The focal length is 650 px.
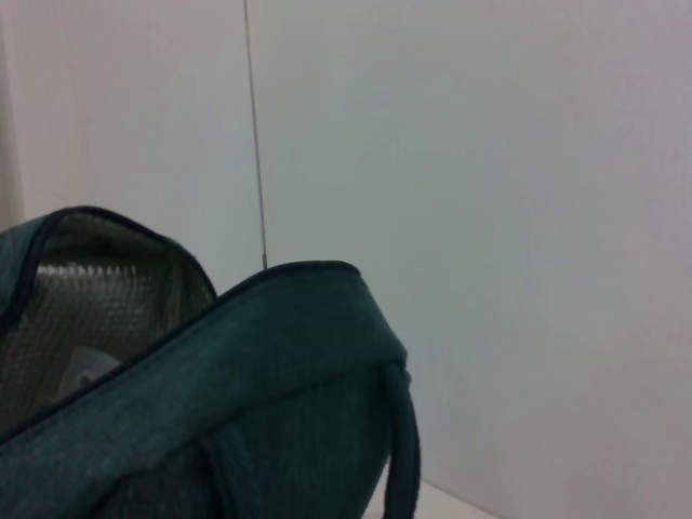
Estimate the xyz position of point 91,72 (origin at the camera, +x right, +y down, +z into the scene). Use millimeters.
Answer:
(-298, -216, 752)

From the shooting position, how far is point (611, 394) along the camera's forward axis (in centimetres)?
36.2

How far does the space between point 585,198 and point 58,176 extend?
754 mm

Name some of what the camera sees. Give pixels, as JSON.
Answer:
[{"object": "bag", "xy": [239, 390]}]

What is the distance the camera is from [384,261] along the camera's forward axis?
0.465 metres

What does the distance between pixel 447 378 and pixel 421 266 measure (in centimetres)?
7.8

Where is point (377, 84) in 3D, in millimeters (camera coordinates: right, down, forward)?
(16, -119, 441)

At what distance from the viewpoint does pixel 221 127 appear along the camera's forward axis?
0.582 metres

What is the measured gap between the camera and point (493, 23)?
373mm

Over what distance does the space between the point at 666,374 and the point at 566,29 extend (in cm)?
18.6

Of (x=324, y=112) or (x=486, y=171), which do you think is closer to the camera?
(x=486, y=171)

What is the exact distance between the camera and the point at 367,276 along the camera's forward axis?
481 mm

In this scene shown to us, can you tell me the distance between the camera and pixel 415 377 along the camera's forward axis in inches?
18.22

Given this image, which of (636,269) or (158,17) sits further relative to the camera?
(158,17)

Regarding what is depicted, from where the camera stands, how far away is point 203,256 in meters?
0.642

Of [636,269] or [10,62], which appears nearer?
[636,269]

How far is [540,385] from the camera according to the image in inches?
15.48

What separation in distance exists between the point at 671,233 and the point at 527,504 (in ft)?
0.637
